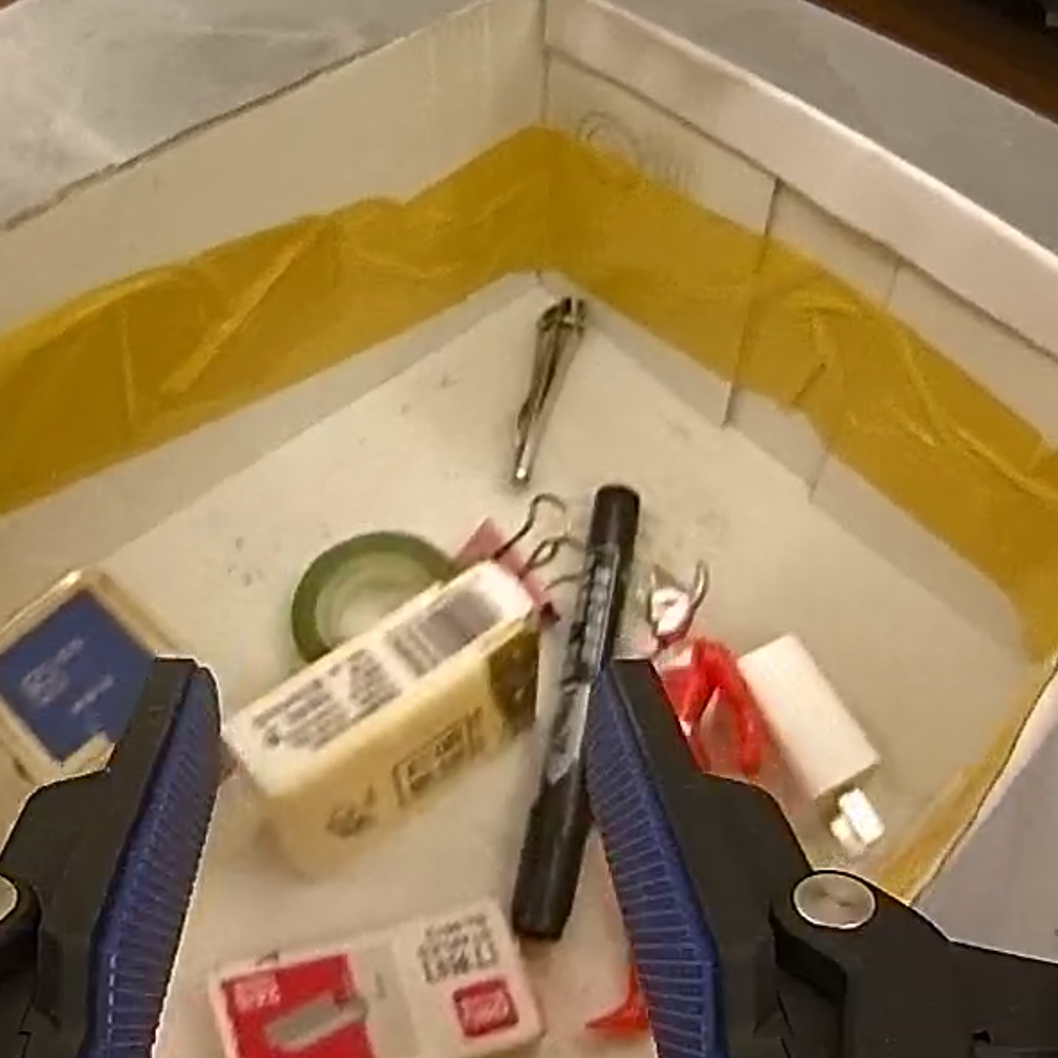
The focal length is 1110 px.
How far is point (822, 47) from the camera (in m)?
0.513
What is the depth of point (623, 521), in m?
0.312
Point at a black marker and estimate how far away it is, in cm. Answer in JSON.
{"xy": [559, 822], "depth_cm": 25.2}
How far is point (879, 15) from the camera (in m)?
1.433
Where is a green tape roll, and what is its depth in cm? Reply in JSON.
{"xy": [360, 579], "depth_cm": 30.6}
